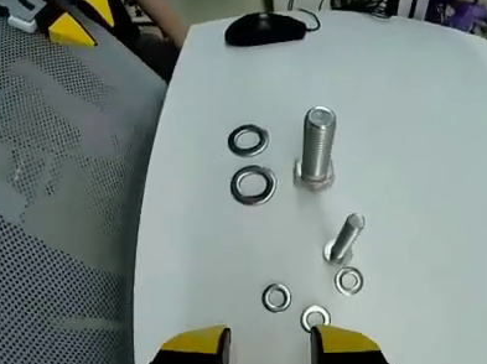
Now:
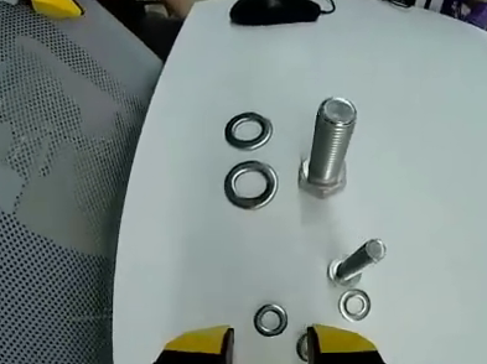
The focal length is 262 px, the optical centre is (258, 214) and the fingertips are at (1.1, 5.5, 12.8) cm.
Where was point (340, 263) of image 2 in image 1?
[332, 244]
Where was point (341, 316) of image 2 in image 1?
[338, 291]
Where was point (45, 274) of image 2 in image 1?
[52, 281]
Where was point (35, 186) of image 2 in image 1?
[40, 204]
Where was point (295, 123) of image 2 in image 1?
[288, 131]
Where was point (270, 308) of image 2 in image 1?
[275, 287]
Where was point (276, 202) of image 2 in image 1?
[276, 198]
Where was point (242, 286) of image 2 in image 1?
[249, 271]
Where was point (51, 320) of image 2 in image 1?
[60, 324]
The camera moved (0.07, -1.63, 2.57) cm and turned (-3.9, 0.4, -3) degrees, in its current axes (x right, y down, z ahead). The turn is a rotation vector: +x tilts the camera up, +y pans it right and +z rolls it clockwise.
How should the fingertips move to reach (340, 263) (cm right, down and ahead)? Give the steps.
Match in image 1: (332, 244)
Lens distortion: small
Without the rotation = (332, 244) rotated by (3.9, -0.4, 3) degrees = (328, 230)
Parallax in y = 230 - 263 = -33 px
Pixels from centre = 230 - 214 = 16 px
Depth = (focal length · move down - pixels from centre · move ahead) / parallax = (262 · (-1.63) - 16 · 2.57) / (-33) = (-427.06 - 41.12) / (-33) = -468.18 / (-33) = 14.2 cm
Right of the camera ≈ 4.7 cm
Down from the camera ≈ 2.8 cm
Offset = (right, down, depth) - fingertips = (4.7, 2.8, 14.2) - (1.1, 5.5, 12.8) = (3.6, -2.7, 1.4) cm
If I closed now, would that point be between the fingertips? no
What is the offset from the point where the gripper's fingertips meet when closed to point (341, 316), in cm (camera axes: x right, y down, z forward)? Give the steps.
Match in image 1: (338, 291)
Lens distortion: too large to triangulate
Depth by eye ≈ 13.9 cm
Right of the camera ≈ 4.8 cm
Down from the camera ≈ 6.0 cm
Offset = (right, down, depth) - fingertips = (4.8, 6.0, 13.9) - (1.1, 5.5, 12.8) = (3.7, 0.5, 1.1) cm
If I closed now, would that point be between the fingertips? maybe
